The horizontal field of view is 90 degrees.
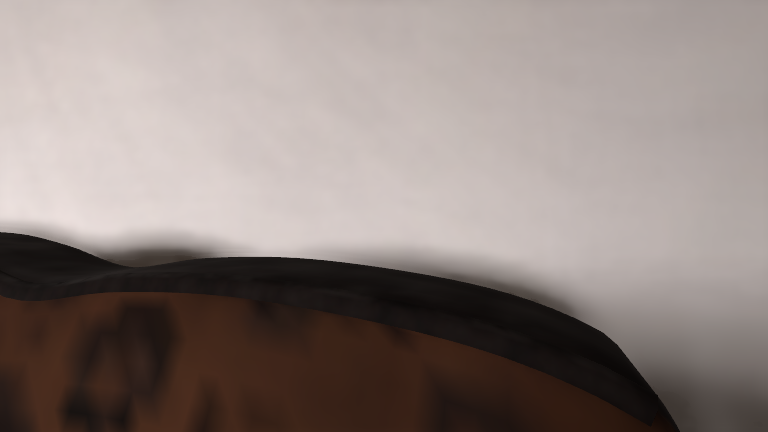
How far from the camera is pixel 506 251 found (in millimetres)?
775

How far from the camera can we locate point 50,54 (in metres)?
1.178

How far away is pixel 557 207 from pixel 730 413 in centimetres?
45.4

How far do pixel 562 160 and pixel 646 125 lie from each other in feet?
0.493

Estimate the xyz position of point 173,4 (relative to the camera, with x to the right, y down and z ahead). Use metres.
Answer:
(-0.564, -0.566, 1.025)

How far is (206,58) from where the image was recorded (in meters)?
0.996

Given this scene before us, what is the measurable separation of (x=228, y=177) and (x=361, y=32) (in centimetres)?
48.4

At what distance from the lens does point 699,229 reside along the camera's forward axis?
674 mm

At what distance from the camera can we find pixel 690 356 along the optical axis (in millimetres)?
682

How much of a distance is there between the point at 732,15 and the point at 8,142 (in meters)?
1.917

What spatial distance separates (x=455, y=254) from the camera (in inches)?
31.78

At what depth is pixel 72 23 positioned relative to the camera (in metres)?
1.146

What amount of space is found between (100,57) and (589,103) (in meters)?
1.297

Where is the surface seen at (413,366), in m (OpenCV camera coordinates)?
(0.023, 0.117, 0.298)

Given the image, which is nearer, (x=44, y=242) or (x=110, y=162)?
(x=44, y=242)

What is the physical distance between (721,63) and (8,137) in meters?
1.899

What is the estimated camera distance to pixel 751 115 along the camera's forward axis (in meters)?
0.647

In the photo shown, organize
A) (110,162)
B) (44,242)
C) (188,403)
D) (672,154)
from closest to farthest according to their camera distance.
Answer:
(188,403) < (44,242) < (672,154) < (110,162)

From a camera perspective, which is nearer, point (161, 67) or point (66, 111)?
point (161, 67)

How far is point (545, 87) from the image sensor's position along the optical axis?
2.447 ft

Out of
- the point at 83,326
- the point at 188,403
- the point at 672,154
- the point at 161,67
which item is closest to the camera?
the point at 188,403

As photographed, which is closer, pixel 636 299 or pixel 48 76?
pixel 636 299

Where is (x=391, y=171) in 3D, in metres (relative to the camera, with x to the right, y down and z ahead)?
(0.017, -0.098, 0.847)
